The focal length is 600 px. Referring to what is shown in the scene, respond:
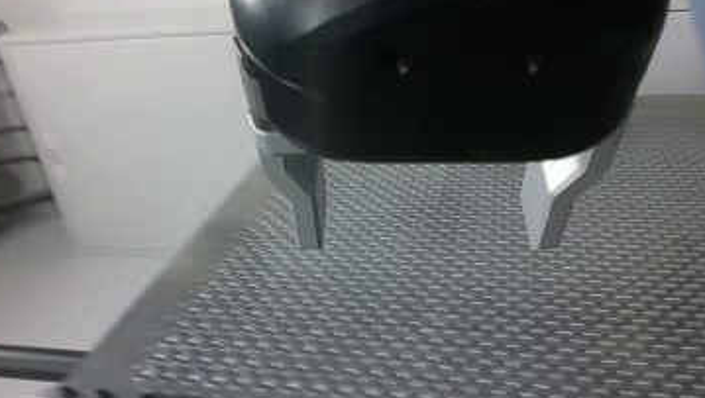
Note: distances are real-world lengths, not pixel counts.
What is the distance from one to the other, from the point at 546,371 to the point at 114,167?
1.643 meters

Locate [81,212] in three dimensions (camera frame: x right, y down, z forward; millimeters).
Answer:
(-857, 45, 1941)

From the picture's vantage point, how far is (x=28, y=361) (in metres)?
0.548

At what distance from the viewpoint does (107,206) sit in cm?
190.3

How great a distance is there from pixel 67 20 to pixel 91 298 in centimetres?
81.8

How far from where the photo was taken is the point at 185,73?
1.605m

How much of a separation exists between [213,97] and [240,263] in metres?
1.097

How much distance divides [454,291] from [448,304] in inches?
0.79

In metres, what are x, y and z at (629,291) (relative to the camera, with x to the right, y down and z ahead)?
(0.239, 0.080, 0.505)

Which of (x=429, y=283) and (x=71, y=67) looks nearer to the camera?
(x=429, y=283)

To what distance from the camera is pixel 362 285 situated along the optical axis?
550mm

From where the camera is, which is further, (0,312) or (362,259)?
(0,312)

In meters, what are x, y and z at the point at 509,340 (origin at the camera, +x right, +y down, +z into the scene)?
(0.125, 0.112, 0.466)

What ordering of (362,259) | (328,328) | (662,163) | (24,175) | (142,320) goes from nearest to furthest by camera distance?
(328,328) < (142,320) < (362,259) < (662,163) < (24,175)

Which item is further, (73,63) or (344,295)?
(73,63)

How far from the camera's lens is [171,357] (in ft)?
1.607

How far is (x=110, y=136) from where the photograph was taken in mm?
1772

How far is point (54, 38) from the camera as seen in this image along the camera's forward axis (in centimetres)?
166.0

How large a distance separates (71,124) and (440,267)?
1.548m

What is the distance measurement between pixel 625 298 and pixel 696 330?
0.193ft

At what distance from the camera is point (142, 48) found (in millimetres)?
1605

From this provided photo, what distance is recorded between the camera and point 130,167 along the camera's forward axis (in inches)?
71.13

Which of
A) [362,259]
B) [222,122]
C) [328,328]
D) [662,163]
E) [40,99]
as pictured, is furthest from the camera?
[40,99]
